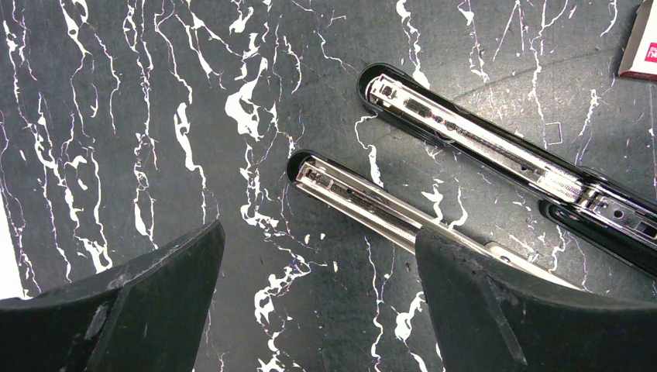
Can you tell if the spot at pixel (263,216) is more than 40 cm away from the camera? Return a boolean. False
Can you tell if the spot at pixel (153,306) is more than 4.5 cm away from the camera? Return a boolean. True
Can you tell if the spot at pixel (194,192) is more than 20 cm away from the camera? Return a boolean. True
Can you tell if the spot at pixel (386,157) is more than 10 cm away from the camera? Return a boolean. True
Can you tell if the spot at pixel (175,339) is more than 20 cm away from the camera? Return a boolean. False
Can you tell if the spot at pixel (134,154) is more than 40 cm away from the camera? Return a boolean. False
